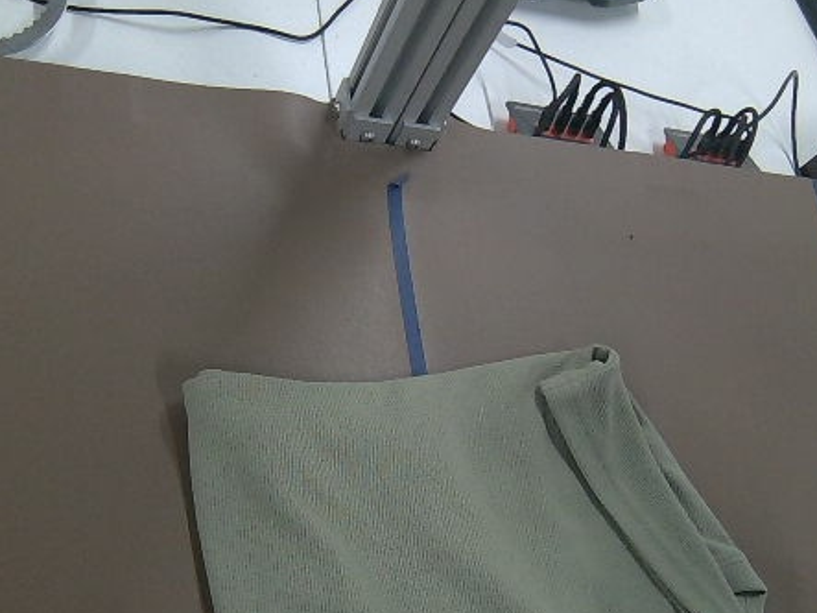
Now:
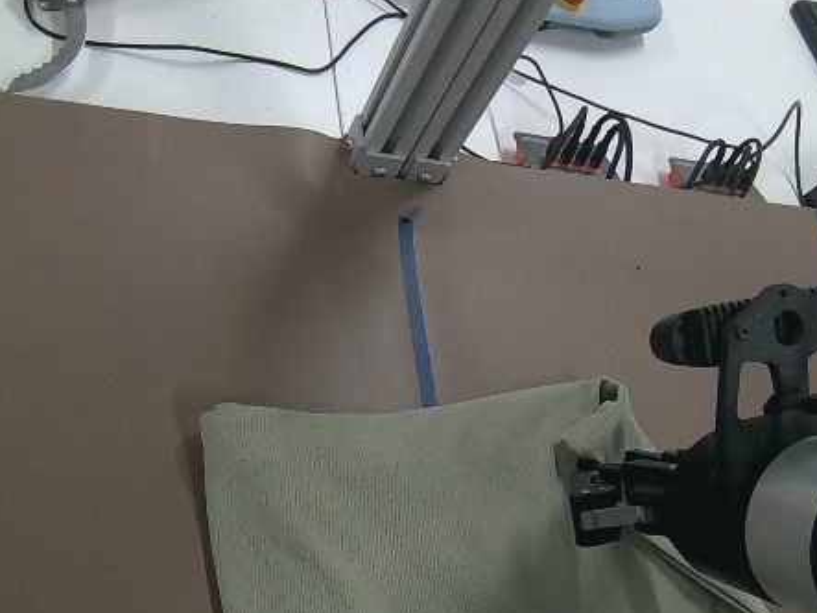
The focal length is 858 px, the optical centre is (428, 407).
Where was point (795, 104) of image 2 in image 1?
[792, 74]
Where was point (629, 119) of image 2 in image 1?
[624, 88]
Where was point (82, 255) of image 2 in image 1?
[62, 220]
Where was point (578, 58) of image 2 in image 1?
[572, 27]
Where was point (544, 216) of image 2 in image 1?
[536, 184]
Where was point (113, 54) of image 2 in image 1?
[96, 19]
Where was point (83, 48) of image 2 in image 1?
[66, 13]
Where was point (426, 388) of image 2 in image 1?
[415, 357]
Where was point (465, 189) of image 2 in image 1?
[455, 155]
